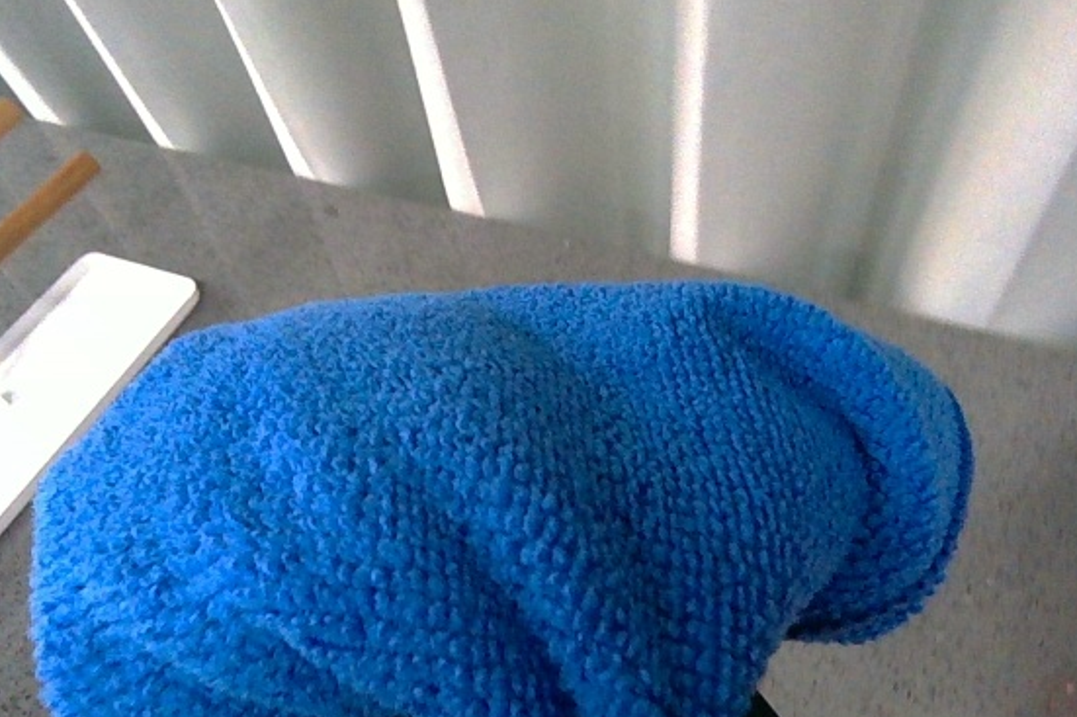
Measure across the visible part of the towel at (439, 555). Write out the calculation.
Real size: about 10.2 cm
Edges: (33, 524), (934, 593)
Size in pixels = sqrt((934 - 33)^2 + (593 - 524)^2) = 904 px
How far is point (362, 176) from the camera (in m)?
0.590
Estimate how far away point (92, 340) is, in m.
0.506
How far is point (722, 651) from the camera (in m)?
0.067
